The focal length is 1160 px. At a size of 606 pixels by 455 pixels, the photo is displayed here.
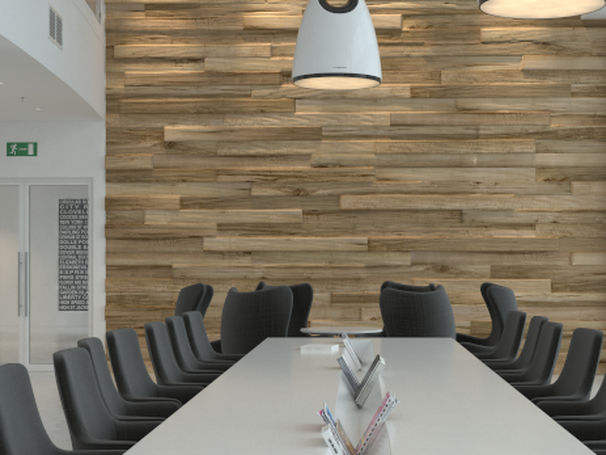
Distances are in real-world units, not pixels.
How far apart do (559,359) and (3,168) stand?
7.22 metres

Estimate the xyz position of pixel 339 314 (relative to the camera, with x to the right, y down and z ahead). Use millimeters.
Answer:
(449, 1056, 14134)

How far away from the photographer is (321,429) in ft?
13.8

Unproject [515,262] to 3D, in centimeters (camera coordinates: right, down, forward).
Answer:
(257, 43, 1397)

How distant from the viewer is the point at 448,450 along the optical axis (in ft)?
12.2

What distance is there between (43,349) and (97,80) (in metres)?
3.43

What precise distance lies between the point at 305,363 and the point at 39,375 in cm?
778

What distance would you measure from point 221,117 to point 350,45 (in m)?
3.69

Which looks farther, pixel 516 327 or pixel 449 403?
pixel 516 327

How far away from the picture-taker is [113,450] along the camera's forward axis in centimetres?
449

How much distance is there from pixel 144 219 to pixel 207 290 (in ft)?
9.89

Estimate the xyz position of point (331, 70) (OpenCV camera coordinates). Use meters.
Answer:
(0.27, -1.47, 10.90)

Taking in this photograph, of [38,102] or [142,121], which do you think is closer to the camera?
[38,102]

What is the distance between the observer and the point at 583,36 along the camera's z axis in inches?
549

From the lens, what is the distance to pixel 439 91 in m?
14.1

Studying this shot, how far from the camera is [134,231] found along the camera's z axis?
14344 millimetres

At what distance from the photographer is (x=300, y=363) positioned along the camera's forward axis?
6.96 meters

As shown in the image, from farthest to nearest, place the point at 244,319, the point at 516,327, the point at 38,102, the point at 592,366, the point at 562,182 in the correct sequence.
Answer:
the point at 562,182 → the point at 38,102 → the point at 244,319 → the point at 516,327 → the point at 592,366

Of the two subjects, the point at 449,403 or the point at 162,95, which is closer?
the point at 449,403

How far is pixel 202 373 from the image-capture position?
7785 millimetres

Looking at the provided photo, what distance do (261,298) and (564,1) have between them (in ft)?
12.1

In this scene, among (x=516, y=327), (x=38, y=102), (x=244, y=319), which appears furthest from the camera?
(x=38, y=102)

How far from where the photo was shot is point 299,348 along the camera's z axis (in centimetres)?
826
